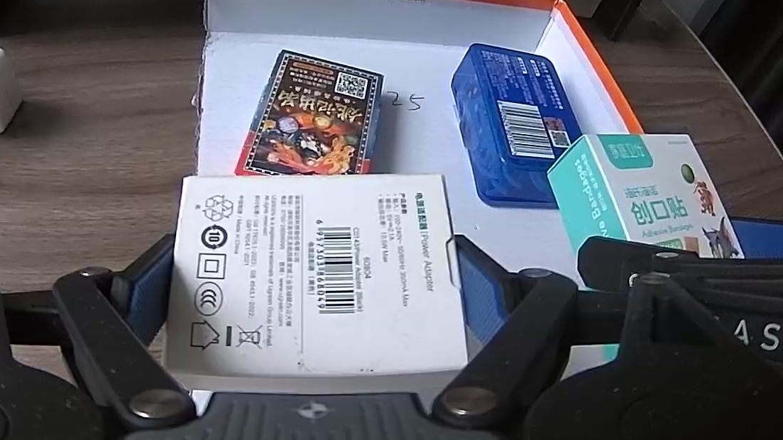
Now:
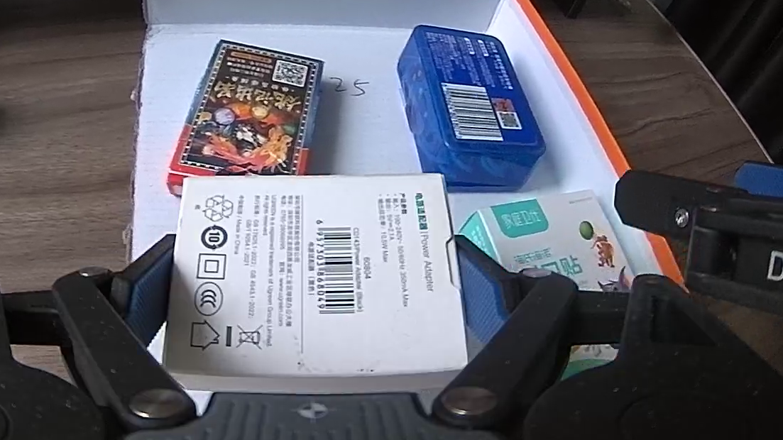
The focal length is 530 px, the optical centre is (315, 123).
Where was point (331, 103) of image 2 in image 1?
[389, 116]
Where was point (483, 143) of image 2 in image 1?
[535, 160]
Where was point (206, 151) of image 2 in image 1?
[270, 158]
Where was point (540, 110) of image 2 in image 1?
[588, 129]
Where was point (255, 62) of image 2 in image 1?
[318, 74]
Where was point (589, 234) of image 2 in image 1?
hidden
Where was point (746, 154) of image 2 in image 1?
[776, 179]
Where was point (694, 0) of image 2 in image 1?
[728, 26]
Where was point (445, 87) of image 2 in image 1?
[501, 105]
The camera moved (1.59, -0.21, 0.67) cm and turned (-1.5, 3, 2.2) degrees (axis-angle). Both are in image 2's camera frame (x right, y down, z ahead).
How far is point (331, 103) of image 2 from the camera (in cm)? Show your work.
In image 1: (389, 116)
Lens distortion: small
With the camera's turn undone = (389, 116) rotated by (1.5, -3, -2.2) degrees = (360, 100)
Parallax in x = 360 − 331 = 29 px
Pixels from centre = 360 − 315 = 45 px
Depth = (focal length × move right − pixels from centre × move ahead) / parallax = (530 × 1.59 − 45 × 0.67) / 29 = (842.7 − 30.15) / 29 = 812.55 / 29 = 28.0 cm
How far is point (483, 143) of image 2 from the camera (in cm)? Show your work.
In image 1: (535, 160)
Lens distortion: too large to triangulate
Depth ≈ 23.8 cm
